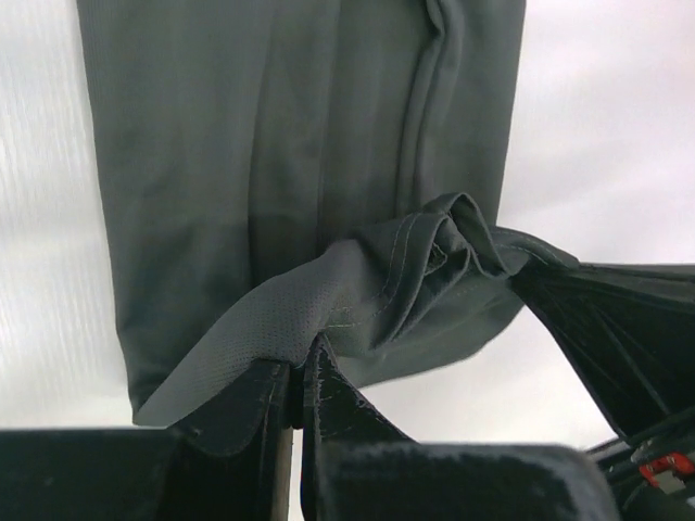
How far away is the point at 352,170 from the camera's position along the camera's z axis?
0.246 m

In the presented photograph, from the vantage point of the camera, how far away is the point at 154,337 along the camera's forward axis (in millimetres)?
220

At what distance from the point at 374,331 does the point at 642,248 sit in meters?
0.307

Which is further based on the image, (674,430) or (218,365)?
(674,430)

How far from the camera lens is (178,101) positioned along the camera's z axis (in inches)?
7.92

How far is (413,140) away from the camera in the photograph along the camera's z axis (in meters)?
0.256

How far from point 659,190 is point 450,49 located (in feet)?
0.731

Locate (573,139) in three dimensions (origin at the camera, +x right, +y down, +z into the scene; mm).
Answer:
(147, -79, 310)

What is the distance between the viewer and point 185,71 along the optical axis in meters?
0.199

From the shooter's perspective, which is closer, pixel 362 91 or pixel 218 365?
pixel 218 365

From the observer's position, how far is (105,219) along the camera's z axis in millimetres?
200

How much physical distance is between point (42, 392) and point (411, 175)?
0.214 metres

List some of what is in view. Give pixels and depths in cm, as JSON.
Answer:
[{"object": "dark grey t-shirt", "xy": [273, 141], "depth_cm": 22.4}]

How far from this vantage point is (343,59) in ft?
0.747

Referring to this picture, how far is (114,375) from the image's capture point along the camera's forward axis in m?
0.221

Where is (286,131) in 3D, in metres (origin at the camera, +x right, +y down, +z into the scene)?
(-0.030, -0.062, 0.225)

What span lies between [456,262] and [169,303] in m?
0.134

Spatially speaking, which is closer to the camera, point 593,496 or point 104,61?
point 593,496
